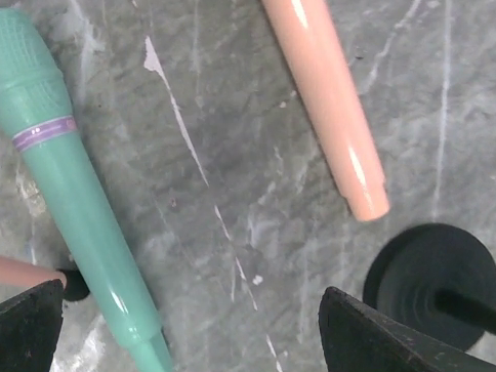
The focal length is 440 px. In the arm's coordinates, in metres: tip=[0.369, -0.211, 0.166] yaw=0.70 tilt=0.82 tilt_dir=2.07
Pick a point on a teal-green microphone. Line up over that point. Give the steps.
Teal-green microphone: at (66, 188)
Spot straight below the gripper: (153, 246)
Gap right in the picture ≈ -0.051 m
Gap up in the picture ≈ 0.037 m
Picture right, in the arm's axes = (cos(yaw), sin(yaw)) = (cos(0.70), sin(0.70)) = (0.765, 0.644)
Picture up, in the arm's axes = (-sin(yaw), cos(yaw)) = (-0.644, 0.765)
Move = gap right * picture right + gap up * picture up = -0.051 * (0.765, 0.644) + 0.037 * (-0.644, 0.765) = (-0.063, -0.005) m
Goal = tip + move = (0.369, -0.211) + (-0.063, -0.005) = (0.306, -0.216) m
Length of the move = sqrt((-0.063)^2 + (-0.005)^2) = 0.063 m
Lined up before moving (within 0.02 m)? 0.063 >= 0.02, so no
